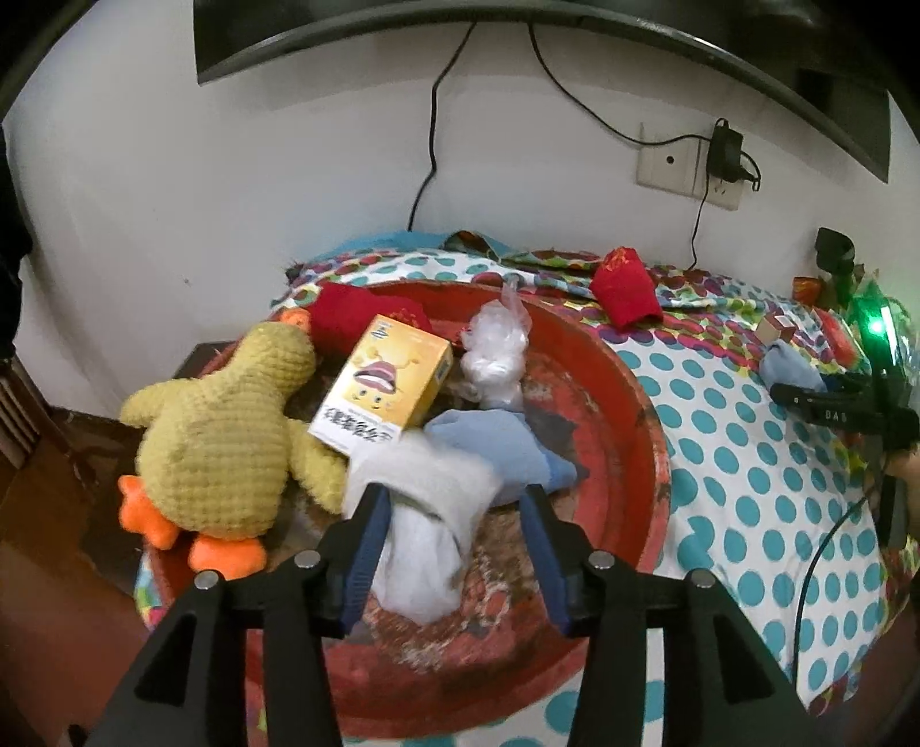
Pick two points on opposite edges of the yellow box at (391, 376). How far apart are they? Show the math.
Physical size ≈ 8.3 cm
Opposite edges: (347, 455), (418, 329)
Apparent size = √((418 − 347)² + (455 − 329)²) = 145 px
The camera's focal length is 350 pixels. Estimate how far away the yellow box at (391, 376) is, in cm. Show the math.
Distance = focal length × physical size ÷ apparent size = 350 × 8.3 ÷ 145 = 20.0 cm
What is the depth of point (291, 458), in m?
0.199
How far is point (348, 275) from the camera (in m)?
0.349
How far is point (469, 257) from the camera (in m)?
0.374
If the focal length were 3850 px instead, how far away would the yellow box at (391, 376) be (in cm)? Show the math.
Distance = focal length × physical size ÷ apparent size = 3850 × 8.3 ÷ 145 = 220.4 cm
